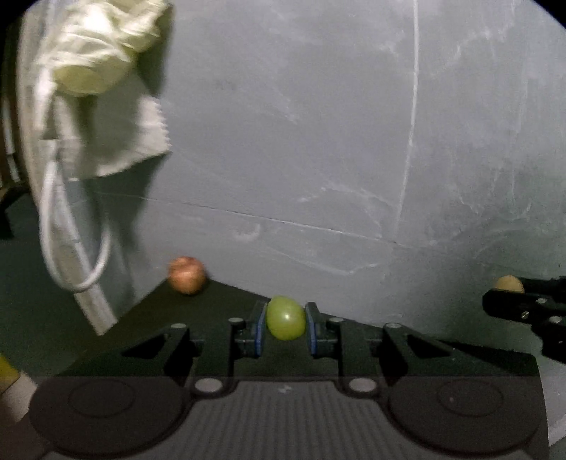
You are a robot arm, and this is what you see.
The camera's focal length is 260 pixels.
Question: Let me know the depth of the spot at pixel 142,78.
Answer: 306 mm

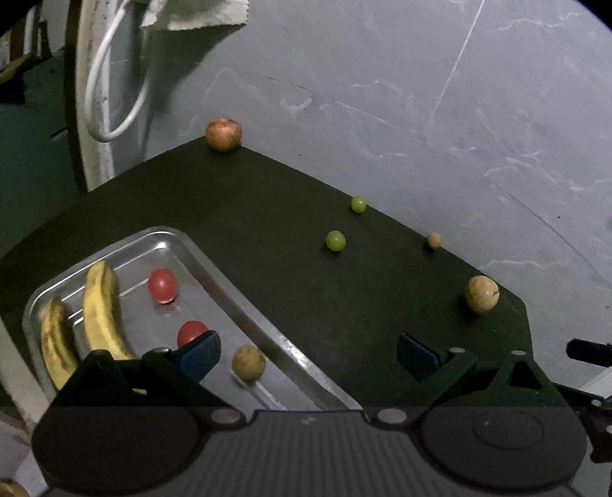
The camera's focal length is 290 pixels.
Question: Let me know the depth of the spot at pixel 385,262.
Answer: 372 mm

